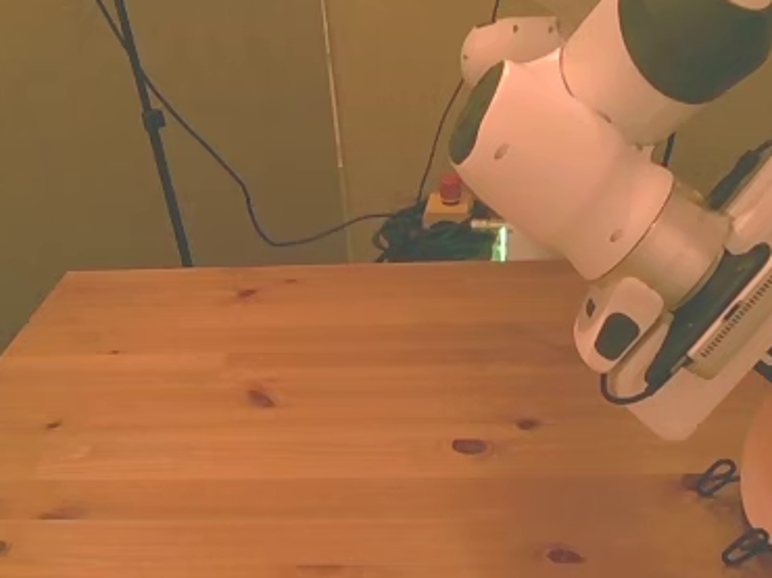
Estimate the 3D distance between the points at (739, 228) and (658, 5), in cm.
14.7
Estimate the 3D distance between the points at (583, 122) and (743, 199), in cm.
12.0
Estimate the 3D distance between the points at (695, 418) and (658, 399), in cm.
2.9
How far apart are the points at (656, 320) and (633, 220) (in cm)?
6.8
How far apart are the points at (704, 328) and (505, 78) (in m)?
0.208
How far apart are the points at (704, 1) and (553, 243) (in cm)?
16.1
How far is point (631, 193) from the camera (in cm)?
50.0
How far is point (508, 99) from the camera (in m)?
0.494
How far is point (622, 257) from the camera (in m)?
0.512
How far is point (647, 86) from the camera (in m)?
0.500
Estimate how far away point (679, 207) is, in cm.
50.4
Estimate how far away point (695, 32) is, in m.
0.464
